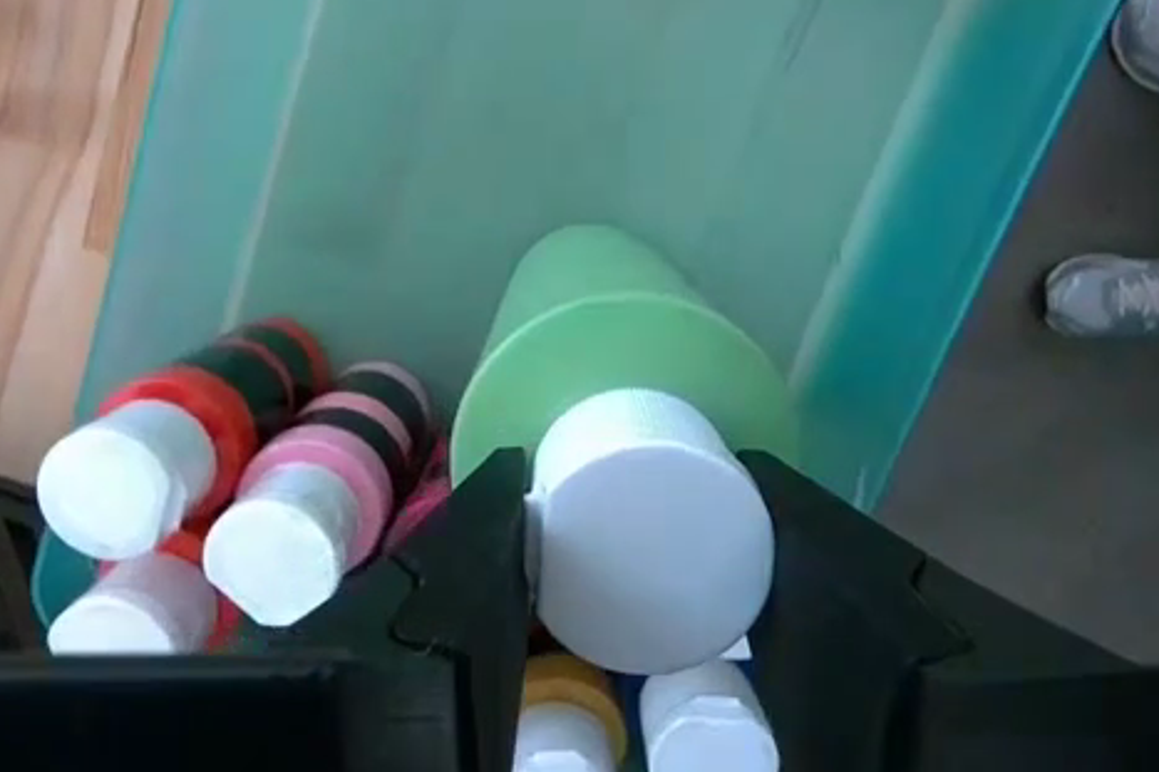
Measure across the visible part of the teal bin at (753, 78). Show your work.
Actual size ≈ 22.9 cm
Edge pixels: (152, 100), (1017, 205)
Size in pixels = √((1017 − 152)² + (205 − 100)²) = 871 px
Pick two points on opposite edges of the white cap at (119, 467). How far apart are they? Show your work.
Actual size ≈ 2.7 cm
Edge pixels: (89, 423), (165, 536)
Size in pixels = √((165 − 89)² + (536 − 423)²) = 136 px
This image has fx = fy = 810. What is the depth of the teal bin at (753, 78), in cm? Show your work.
Distance from the camera = focal length × actual size / size in pixels = 810 × 22.9 / 871 = 21.3 cm
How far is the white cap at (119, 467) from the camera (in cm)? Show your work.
Distance from the camera = focal length × actual size / size in pixels = 810 × 2.7 / 136 = 16.1 cm
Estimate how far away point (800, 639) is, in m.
0.08
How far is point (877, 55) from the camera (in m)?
0.23
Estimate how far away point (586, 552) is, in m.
0.08
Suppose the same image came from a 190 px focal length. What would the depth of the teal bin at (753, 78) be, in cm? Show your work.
Distance from the camera = focal length × actual size / size in pixels = 190 × 22.9 / 871 = 5.0 cm
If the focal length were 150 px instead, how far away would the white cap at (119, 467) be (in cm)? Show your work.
Distance from the camera = focal length × actual size / size in pixels = 150 × 2.7 / 136 = 3.0 cm
